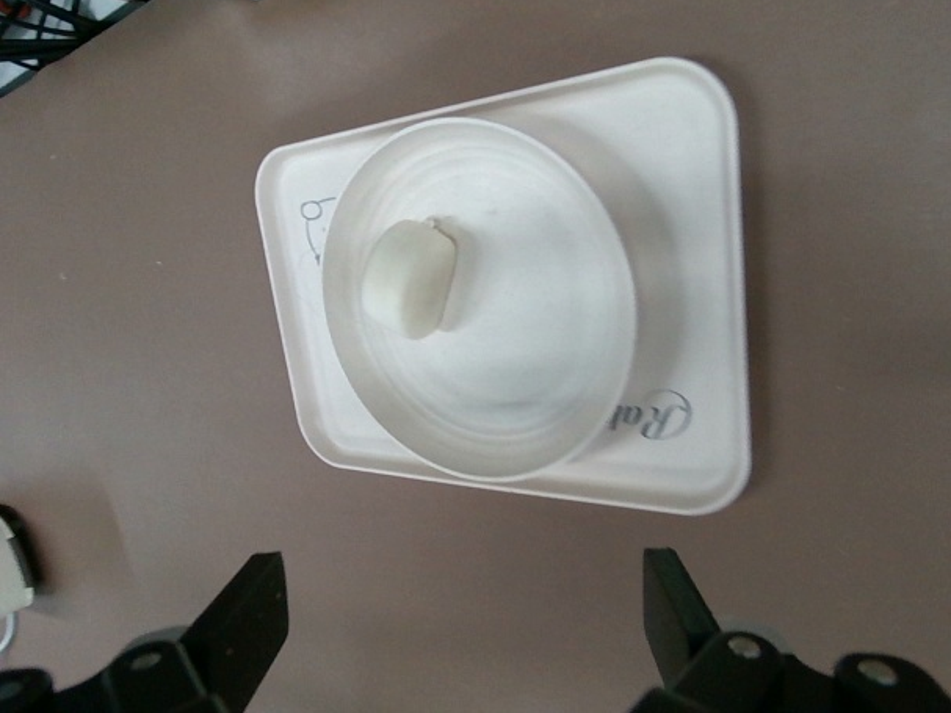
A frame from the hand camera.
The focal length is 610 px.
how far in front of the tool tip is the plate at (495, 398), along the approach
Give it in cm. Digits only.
20.2
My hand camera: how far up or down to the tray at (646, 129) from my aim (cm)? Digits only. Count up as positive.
14.4
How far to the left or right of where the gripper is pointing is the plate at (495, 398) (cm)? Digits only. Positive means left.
-0.7
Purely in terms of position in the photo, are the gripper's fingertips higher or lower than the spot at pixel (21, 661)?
higher
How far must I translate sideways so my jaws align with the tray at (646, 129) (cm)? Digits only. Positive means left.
-7.9
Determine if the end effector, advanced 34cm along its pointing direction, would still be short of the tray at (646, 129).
nope
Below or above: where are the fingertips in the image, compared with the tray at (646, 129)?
below
